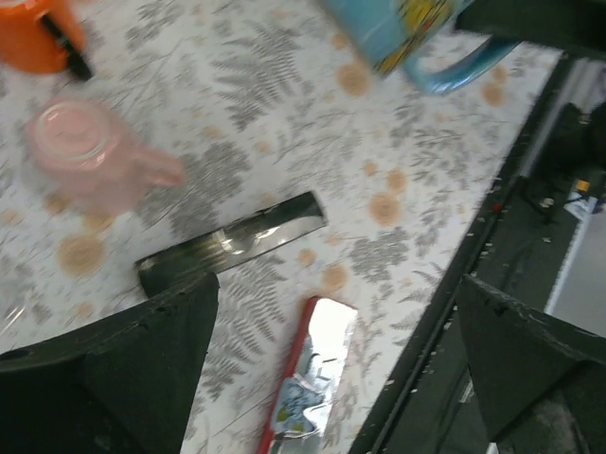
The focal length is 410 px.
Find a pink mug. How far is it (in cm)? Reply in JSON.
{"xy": [105, 169], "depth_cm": 31.6}
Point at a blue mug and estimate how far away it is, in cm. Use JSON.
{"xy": [389, 26], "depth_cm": 14.3}
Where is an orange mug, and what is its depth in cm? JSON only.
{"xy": [29, 28], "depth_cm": 34.7}
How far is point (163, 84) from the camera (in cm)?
44.2
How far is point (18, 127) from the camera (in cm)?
38.9
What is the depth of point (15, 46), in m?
0.36
